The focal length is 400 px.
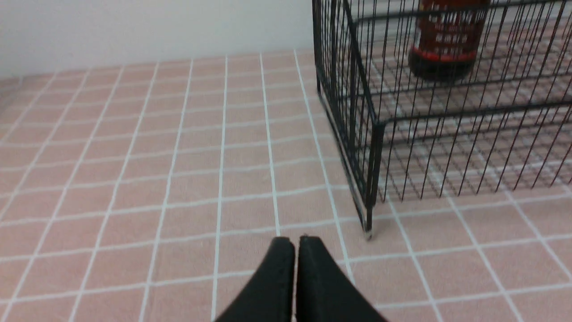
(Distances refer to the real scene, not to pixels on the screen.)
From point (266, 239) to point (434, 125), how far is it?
0.750 feet

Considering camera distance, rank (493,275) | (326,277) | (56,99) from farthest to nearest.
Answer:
(56,99)
(493,275)
(326,277)

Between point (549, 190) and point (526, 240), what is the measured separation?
0.071m

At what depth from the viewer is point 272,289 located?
8.5 centimetres

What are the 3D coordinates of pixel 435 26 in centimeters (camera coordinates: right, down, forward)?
(15.1, -14.3, 41.5)

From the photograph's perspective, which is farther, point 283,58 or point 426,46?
point 283,58

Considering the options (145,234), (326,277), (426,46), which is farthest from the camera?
(426,46)

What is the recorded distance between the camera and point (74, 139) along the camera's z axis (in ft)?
1.477

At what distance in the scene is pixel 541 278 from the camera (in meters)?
0.285

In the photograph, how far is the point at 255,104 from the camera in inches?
19.15

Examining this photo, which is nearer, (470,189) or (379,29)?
(470,189)

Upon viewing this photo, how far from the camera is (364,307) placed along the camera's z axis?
3.12 inches

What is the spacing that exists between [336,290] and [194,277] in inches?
9.15

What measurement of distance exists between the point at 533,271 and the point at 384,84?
0.280 meters

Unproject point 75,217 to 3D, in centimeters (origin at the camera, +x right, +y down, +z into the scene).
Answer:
(-18.4, 4.4, 35.1)

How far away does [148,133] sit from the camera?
45.1 cm

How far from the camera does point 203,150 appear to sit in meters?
0.419

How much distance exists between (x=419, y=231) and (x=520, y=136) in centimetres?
17.6

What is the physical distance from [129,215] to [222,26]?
1.074 ft

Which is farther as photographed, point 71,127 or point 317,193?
point 71,127

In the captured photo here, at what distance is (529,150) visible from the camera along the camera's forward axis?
0.392m

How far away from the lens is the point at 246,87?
51.9 centimetres

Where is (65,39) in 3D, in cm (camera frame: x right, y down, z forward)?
(-30.8, -17.6, 56.2)
